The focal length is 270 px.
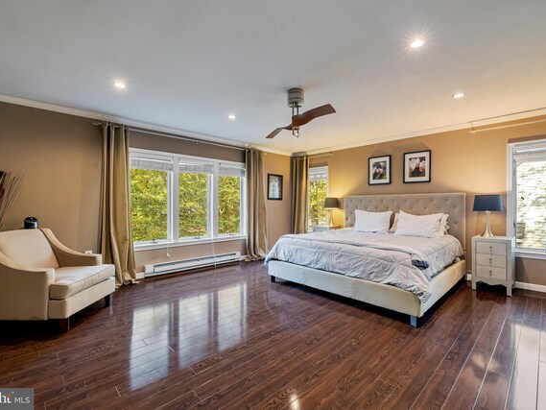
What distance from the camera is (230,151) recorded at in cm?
556

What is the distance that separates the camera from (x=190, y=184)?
500 cm

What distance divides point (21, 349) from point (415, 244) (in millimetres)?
4117

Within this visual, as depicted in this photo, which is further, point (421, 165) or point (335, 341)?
point (421, 165)

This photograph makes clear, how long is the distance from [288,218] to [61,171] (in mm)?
4504

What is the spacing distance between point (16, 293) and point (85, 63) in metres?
2.24

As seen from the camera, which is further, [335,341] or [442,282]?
[442,282]

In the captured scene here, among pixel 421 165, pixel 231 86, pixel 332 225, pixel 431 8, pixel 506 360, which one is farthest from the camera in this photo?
pixel 332 225

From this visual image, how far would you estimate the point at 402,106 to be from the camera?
3.48 meters

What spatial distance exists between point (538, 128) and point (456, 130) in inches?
38.1

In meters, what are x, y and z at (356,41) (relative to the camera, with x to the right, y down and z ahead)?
(0.66, -1.30, 2.11)

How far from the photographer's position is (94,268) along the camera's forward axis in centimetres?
311

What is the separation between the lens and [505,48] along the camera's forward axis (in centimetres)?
218

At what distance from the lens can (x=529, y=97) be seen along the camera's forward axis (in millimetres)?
3165

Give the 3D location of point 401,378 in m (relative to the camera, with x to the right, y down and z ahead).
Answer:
(0.91, 1.23, 1.88)

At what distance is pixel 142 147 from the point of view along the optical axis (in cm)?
438

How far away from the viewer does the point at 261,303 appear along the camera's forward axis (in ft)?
10.8

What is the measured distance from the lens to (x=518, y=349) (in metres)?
2.22

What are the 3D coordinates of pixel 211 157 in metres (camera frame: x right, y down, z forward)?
(-1.21, -0.93, 5.24)

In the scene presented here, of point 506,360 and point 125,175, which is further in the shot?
point 125,175

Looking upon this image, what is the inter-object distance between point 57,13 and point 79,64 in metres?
0.75

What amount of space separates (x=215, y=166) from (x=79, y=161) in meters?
2.21

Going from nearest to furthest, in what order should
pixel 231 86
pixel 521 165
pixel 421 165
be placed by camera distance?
pixel 231 86 < pixel 521 165 < pixel 421 165
